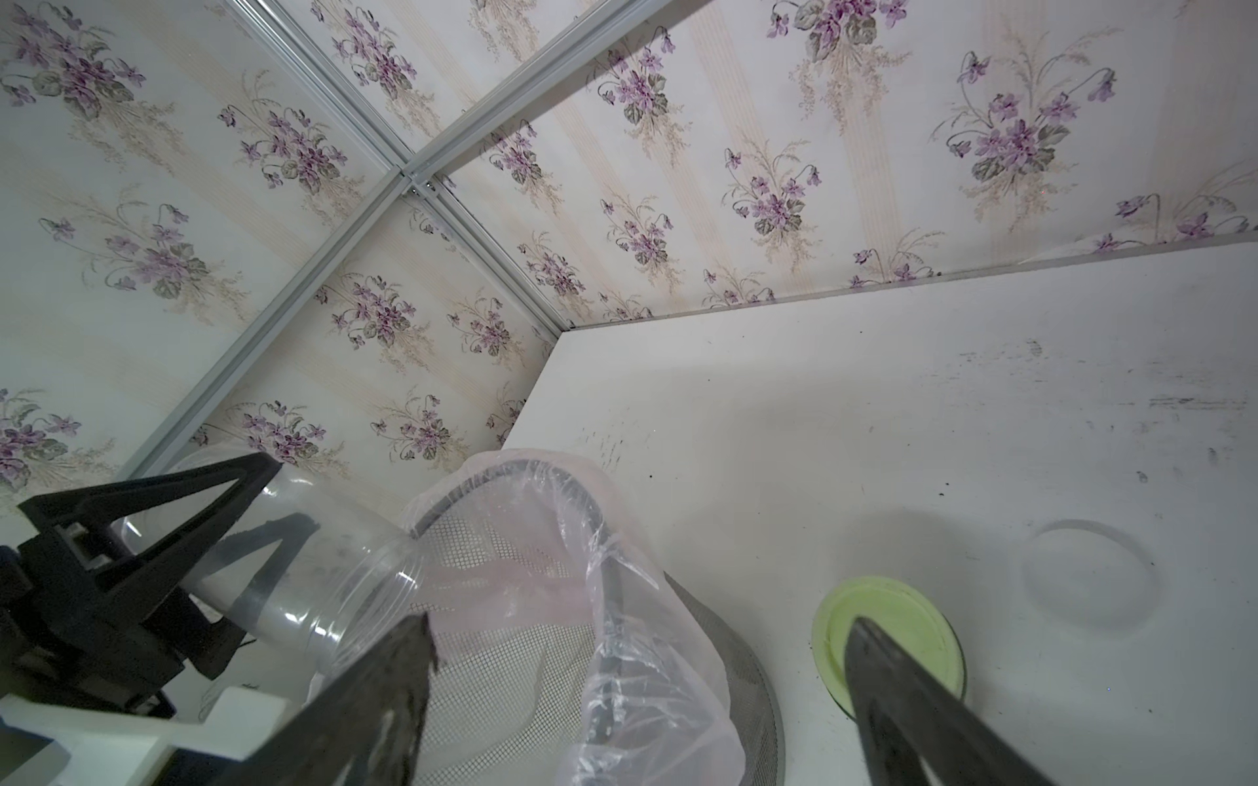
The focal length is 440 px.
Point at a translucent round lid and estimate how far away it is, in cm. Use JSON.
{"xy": [1089, 573], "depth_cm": 31.4}
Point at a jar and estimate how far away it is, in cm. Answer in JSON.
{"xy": [293, 565], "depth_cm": 22.4}
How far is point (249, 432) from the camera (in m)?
0.60
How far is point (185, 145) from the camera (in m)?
0.55
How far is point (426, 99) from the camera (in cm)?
63.4
